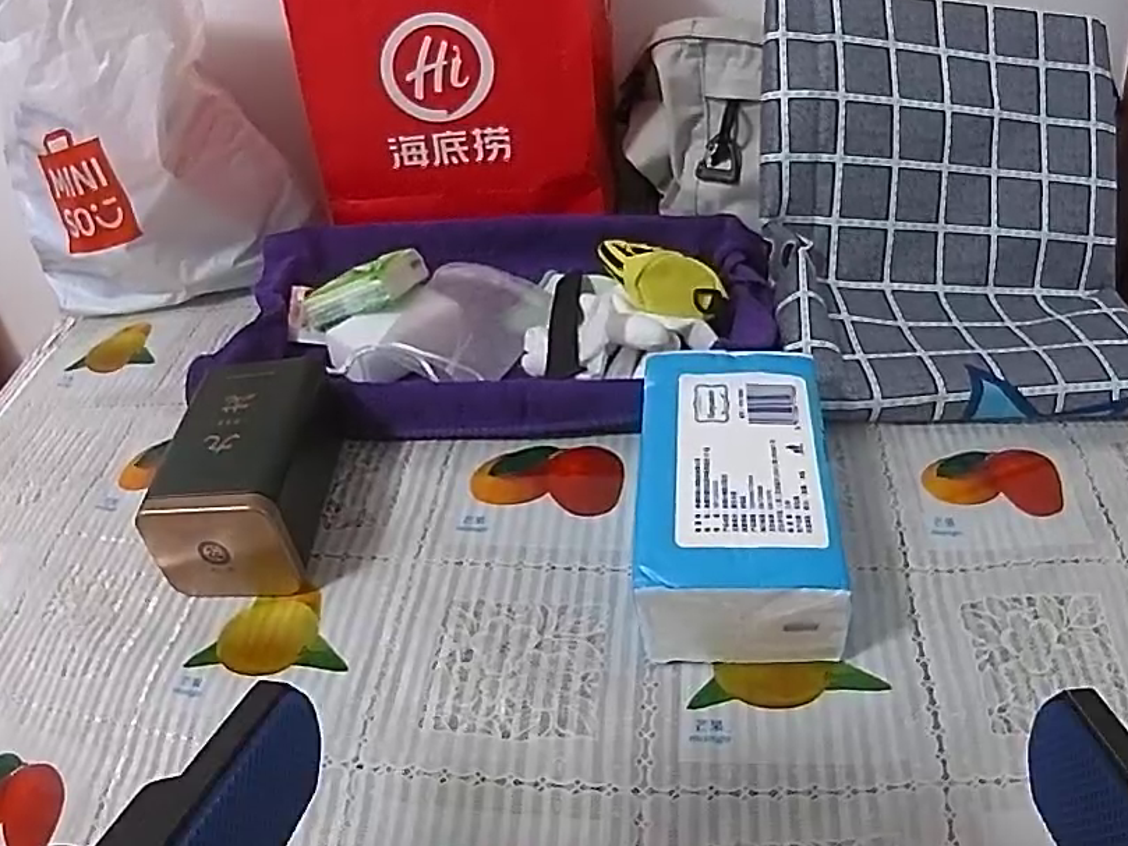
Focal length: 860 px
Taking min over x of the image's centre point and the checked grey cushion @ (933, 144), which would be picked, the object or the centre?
the centre
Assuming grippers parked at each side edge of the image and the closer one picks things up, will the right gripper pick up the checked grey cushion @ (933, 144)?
yes
